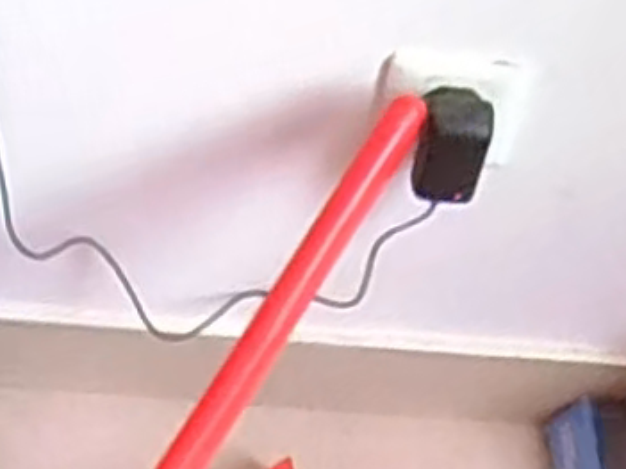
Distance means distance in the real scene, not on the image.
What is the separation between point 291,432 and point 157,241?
20.6 centimetres

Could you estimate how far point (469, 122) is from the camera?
26.29 inches

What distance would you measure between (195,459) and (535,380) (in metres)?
0.373

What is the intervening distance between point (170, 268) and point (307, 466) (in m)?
0.198

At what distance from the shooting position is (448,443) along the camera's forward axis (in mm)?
928

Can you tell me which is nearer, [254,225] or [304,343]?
[254,225]

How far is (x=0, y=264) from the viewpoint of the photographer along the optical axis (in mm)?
845

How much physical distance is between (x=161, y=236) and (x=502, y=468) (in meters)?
0.333

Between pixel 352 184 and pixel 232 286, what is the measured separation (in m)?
0.194

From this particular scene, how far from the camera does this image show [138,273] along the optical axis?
824 mm

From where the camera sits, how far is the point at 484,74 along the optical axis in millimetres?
686

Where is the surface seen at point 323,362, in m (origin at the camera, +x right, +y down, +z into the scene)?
(0.009, 0.102, 0.925)

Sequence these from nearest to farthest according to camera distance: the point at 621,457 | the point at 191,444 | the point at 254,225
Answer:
the point at 191,444 < the point at 254,225 < the point at 621,457

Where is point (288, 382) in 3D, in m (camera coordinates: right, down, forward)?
(-0.020, 0.117, 0.929)

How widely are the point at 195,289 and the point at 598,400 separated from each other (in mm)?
326

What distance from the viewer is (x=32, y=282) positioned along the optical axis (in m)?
0.859

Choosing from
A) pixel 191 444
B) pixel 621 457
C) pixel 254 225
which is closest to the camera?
pixel 191 444

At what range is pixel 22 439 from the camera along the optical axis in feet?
3.012

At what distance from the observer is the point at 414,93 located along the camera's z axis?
683 millimetres

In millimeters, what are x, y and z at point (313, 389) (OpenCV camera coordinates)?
(0, 123, 931)

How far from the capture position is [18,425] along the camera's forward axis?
0.921m

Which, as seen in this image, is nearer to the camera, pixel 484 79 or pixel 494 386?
pixel 484 79

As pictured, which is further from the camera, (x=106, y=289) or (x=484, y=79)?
(x=106, y=289)
